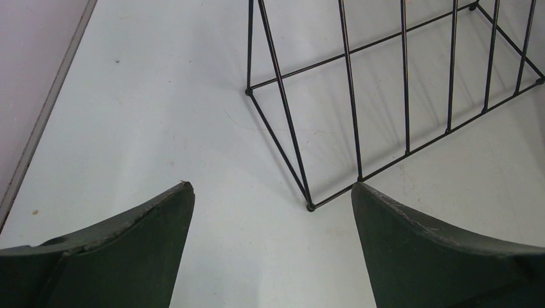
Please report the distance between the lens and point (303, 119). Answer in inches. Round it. 17 inches
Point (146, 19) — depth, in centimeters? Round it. 45 centimeters
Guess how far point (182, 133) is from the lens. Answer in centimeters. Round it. 39 centimeters
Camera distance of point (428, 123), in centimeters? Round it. 45 centimeters
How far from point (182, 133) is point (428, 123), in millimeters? 385 millimeters
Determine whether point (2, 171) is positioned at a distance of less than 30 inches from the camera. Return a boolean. true
